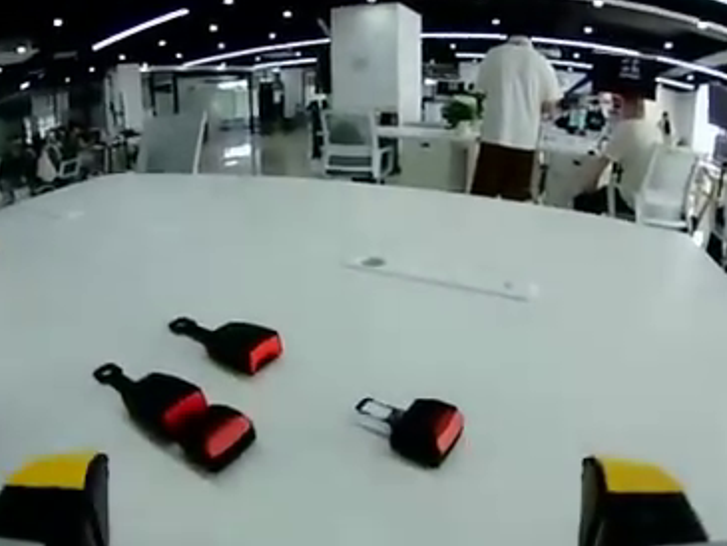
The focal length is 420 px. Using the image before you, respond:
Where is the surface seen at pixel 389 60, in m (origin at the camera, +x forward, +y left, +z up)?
(4.771, -0.366, 2.638)

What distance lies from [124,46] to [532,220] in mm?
7349

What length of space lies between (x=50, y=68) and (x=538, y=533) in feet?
24.671

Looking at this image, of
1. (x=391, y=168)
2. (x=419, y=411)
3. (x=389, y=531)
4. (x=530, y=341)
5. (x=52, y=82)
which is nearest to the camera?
(x=389, y=531)

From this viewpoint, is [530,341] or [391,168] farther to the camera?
[391,168]

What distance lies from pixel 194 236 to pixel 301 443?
626 millimetres

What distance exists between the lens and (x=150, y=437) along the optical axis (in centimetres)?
30.8

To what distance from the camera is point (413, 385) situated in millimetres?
396

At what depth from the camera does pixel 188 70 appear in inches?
225.94

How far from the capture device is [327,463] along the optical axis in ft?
0.988

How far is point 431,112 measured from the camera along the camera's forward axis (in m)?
5.573

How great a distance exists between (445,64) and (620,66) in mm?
3621

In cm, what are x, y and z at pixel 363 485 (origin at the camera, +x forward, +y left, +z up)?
(28.2, -0.3, -15.6)

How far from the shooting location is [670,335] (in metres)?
0.469

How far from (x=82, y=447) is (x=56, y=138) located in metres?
6.171

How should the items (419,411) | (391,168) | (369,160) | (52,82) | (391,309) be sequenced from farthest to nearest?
(52,82) > (391,168) > (369,160) > (391,309) > (419,411)

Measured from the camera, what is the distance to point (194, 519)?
0.785 ft

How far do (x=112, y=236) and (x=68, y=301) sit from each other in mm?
347

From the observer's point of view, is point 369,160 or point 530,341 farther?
point 369,160

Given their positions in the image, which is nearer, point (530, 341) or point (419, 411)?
point (419, 411)

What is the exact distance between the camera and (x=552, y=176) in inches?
110.10

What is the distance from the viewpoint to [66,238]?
2.707 feet

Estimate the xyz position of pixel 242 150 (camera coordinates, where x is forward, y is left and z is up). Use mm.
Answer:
(5538, 1677, 1725)
